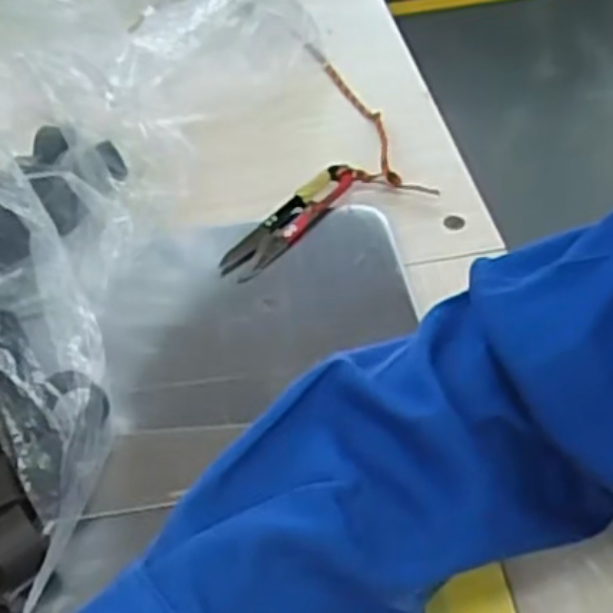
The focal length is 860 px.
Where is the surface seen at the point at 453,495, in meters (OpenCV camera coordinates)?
(0.051, 0.065, 0.308)

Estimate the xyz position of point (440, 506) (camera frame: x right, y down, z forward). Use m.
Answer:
(0.046, 0.069, 0.307)

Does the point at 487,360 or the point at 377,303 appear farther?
the point at 377,303

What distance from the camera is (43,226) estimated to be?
1.420ft

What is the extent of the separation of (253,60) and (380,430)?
360mm

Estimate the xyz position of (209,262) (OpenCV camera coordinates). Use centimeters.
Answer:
(-5.9, -2.7, 52.0)

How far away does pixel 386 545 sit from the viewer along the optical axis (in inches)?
11.88

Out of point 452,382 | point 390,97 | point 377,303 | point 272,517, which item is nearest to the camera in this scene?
point 272,517

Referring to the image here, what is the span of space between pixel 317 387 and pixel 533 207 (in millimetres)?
1593

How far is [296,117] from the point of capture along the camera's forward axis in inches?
22.93

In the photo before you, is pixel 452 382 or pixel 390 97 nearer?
pixel 452 382

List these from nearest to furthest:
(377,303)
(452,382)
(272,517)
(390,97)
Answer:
(272,517) < (452,382) < (377,303) < (390,97)

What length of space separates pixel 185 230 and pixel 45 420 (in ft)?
0.549

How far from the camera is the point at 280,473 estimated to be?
31.1cm

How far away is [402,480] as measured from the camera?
308 mm

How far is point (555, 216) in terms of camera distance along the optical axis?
1.878 meters

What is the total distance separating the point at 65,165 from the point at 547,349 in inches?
11.39

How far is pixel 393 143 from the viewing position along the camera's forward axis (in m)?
0.547

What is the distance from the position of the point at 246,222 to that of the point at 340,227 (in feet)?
0.210

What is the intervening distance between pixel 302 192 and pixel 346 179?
0.029 meters

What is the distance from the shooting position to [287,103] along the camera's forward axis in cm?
59.0

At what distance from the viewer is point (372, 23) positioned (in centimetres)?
66.7
